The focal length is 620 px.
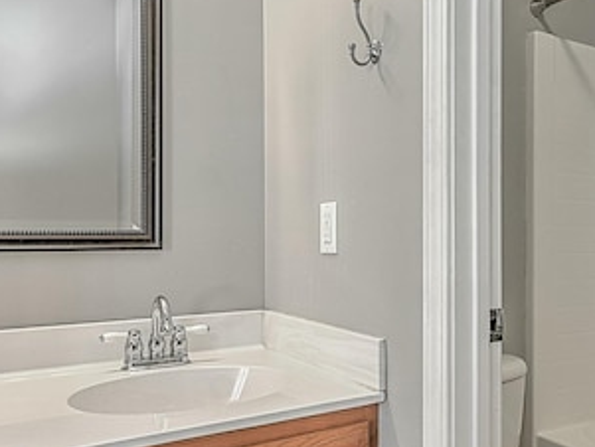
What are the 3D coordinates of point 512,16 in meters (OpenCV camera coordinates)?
(0.74, -0.70, 2.05)

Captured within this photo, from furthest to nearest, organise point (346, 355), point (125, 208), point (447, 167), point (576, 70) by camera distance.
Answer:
point (576, 70), point (125, 208), point (346, 355), point (447, 167)

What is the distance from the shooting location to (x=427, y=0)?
1.09 meters

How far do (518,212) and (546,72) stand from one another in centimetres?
49

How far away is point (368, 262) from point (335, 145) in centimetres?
29

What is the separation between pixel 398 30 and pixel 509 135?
1.00m

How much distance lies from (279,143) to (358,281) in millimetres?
504

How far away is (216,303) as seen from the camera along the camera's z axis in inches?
65.1

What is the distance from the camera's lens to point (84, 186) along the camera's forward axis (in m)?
1.52

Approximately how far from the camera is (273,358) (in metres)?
1.55

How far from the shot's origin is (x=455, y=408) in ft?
3.45

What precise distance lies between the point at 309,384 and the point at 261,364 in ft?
0.69

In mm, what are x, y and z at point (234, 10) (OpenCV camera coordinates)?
(-159, -564, 1688)

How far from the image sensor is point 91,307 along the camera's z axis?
153 centimetres

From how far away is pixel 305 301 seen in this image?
150 cm

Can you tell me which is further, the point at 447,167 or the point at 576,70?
the point at 576,70

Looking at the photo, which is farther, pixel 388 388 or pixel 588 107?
pixel 588 107

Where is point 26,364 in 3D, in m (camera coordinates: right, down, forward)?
(-0.59, 0.31, 1.44)

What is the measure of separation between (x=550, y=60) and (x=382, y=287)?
4.22 feet

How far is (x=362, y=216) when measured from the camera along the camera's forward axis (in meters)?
1.28

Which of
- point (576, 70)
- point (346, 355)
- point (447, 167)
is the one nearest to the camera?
point (447, 167)

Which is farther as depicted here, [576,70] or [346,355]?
[576,70]

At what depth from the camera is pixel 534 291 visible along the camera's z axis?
6.56 feet
